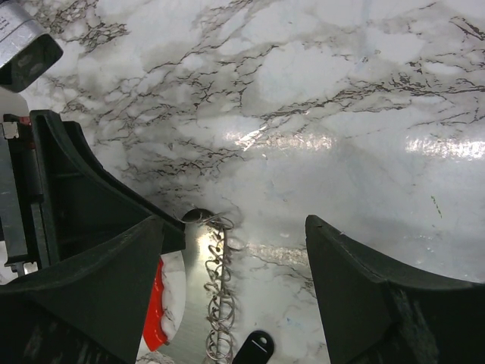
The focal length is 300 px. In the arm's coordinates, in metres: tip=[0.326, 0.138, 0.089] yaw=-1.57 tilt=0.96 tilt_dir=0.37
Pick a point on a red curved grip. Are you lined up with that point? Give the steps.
Red curved grip: at (155, 337)
Spot straight below the gripper: (283, 210)
Error right in the picture ≈ -0.122 m
Error up in the picture ≈ -0.121 m
Picture right, in the arm's axes = (cos(yaw), sin(yaw)) = (cos(-1.57), sin(-1.57)) = (0.001, -1.000)
Picture up, in the arm's axes = (-sin(yaw), cos(yaw)) = (1.000, 0.001)
Move = error right × picture right + error up × picture up = -0.122 × (0.001, -1.000) + (-0.121) × (1.000, 0.001) = (-0.121, 0.122) m
Goal = tip + move = (0.326, 0.138) + (-0.121, 0.122) = (0.205, 0.260) m
Distance to move = √((-0.121)² + 0.122²) = 0.172 m
Lined up (within 0.02 m)? 0.172 ≥ 0.02, so no
